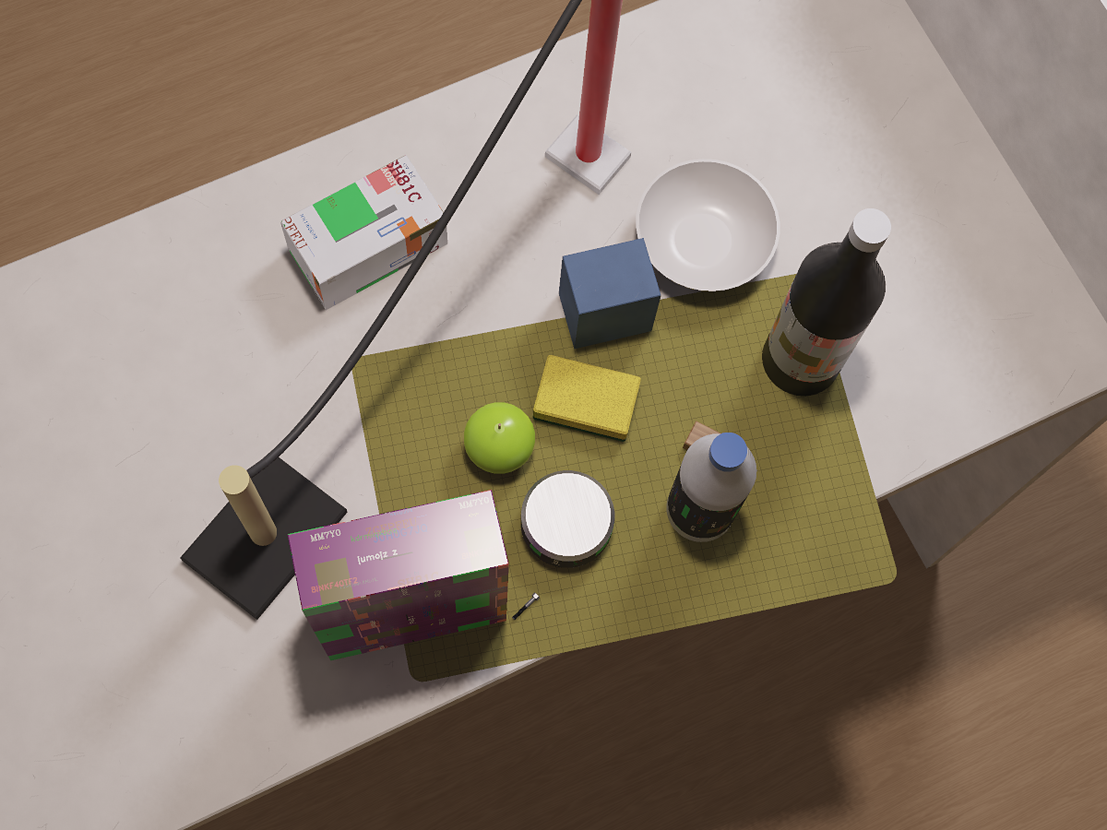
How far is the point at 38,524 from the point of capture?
4.792 ft

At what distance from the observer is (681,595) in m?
1.462

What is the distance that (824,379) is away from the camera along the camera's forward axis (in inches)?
58.54

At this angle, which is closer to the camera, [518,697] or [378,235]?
[378,235]

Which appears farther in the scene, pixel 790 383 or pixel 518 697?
pixel 518 697

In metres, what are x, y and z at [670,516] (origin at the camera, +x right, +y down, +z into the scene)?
(0.107, 0.094, 1.472)

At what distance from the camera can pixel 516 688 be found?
224.0 centimetres

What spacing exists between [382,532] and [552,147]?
1.689 ft

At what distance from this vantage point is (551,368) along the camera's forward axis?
4.915ft

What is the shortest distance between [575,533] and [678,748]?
2.864 feet

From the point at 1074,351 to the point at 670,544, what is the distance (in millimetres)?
443

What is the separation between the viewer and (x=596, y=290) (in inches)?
57.26

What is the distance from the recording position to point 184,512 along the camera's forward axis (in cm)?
146.9

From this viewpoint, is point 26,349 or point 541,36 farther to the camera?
point 541,36

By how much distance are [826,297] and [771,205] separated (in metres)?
0.235

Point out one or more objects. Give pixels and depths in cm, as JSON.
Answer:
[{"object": "box", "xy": [402, 575], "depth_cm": 122.4}, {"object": "bowl", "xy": [708, 224], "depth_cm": 157.5}]

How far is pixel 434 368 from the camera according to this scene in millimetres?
1521

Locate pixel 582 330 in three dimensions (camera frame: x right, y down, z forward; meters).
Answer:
(0.027, -0.079, 1.490)
